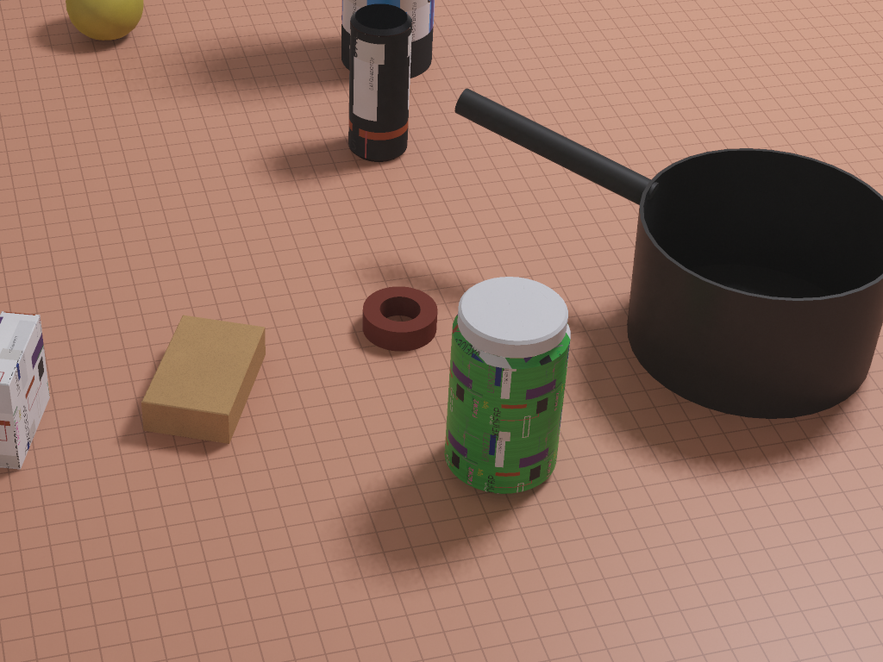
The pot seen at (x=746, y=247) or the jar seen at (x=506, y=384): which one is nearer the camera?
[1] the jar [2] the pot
[1] the jar
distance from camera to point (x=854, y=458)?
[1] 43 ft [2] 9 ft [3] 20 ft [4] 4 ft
[4] 4 ft
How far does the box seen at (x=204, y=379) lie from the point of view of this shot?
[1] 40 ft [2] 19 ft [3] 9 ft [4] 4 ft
[4] 4 ft
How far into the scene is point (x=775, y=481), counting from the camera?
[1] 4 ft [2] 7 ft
[1] 4 ft
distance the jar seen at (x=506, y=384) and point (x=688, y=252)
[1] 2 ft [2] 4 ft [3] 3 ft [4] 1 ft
[4] 1 ft
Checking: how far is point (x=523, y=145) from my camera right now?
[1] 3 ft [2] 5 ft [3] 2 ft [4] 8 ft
[2] 5 ft
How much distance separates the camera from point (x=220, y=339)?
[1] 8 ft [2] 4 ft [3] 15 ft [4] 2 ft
[2] 4 ft
